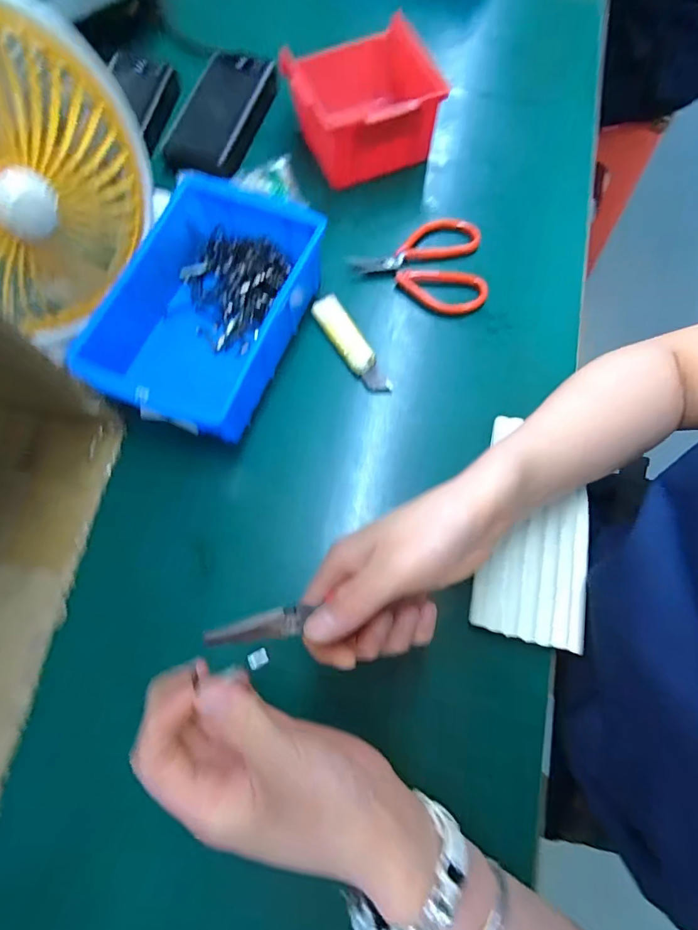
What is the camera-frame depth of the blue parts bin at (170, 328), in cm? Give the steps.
Edge pixels: (261, 193), (147, 413)
Actual size parallel to the image plane ~ 20.6 cm
Size in pixels = sqrt((261 - 147)**2 + (413 - 193)**2) = 248 px
Focal length ~ 440 px
Distance = focal length * actual size / size in pixels = 440 * 20.6 / 248 = 36.5 cm
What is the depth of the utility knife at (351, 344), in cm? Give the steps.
Edge pixels: (318, 299), (383, 393)
Actual size parallel to the image plane ~ 10.2 cm
Size in pixels = sqrt((383 - 318)**2 + (393 - 299)**2) = 114 px
Distance = focal length * actual size / size in pixels = 440 * 10.2 / 114 = 39.4 cm
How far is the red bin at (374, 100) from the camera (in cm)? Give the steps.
Edge pixels: (299, 128), (444, 78)
Actual size parallel to the image plane ~ 15.1 cm
Size in pixels = sqrt((444 - 299)**2 + (128 - 78)**2) = 153 px
Distance = focal length * actual size / size in pixels = 440 * 15.1 / 153 = 43.4 cm
